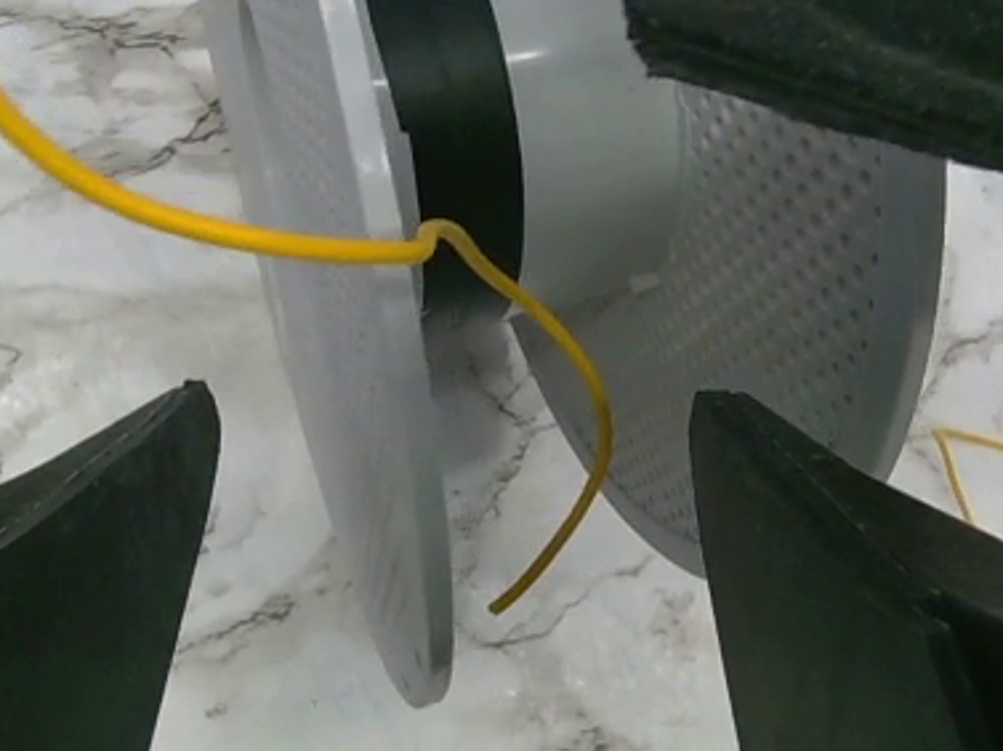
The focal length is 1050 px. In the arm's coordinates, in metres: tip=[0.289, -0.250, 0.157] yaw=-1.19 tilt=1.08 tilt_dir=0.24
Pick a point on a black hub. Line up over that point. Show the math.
Black hub: at (448, 35)
Spot straight below the gripper: (347, 454)
Offset right in the image ≈ -0.002 m
Offset up in the image ≈ 0.058 m
Image right, in the arm's axes = (cos(yaw), sin(yaw)) = (cos(-1.19), sin(-1.19)) = (0.372, -0.928)
Image up, in the arm's axes = (-sin(yaw), cos(yaw)) = (0.928, 0.372)
Move = offset right · image right + offset up · image up = -0.002 · (0.372, -0.928) + 0.058 · (0.928, 0.372) = (0.053, 0.023) m
Goal = tip + move = (0.289, -0.250) + (0.053, 0.023) = (0.342, -0.227) m
Distance to move = √(0.053² + 0.023²) = 0.058 m
Lined up before the move (within 0.02 m)? 0.058 ≥ 0.02, so no
